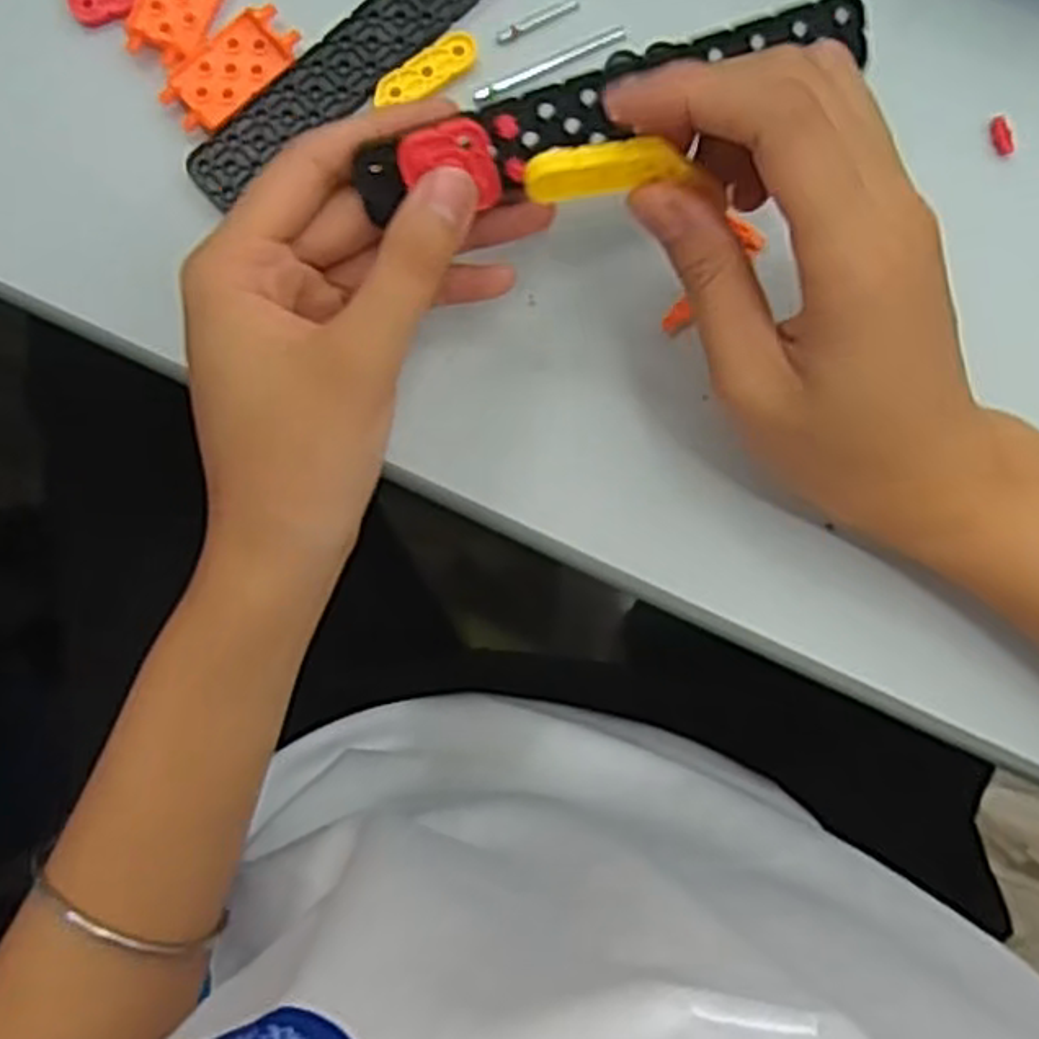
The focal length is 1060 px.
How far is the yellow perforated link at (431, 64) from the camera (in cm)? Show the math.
Endpoints: (375, 107), (474, 39)
Real size: about 4.0 cm
Size in pixels = sqrt((474 - 375)^2 + (107 - 39)^2) = 120 px
Depth = focal length * real size / size in pixels = 1060 * 4.0 / 120 = 35.3 cm
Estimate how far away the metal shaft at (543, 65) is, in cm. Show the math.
Endpoints: (472, 101), (626, 30)
Real size: about 5.7 cm
Size in pixels = sqrt((626 - 472)^2 + (101 - 30)^2) = 170 px
Depth = focal length * real size / size in pixels = 1060 * 5.7 / 170 = 35.5 cm
